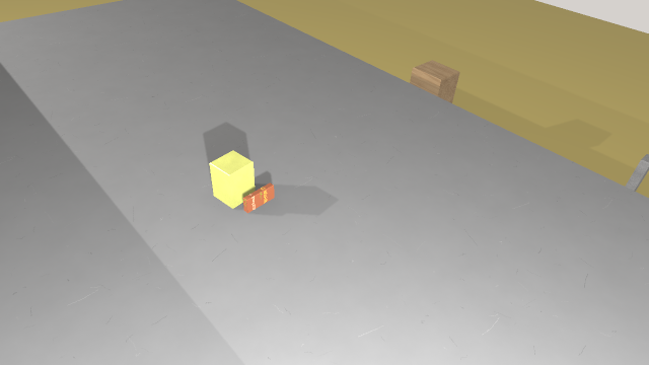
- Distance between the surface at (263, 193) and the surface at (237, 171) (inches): 2.3
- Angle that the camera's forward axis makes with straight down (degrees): 51
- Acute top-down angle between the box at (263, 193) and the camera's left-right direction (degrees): 46
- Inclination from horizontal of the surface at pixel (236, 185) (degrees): 90
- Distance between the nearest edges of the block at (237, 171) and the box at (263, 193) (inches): 0.6
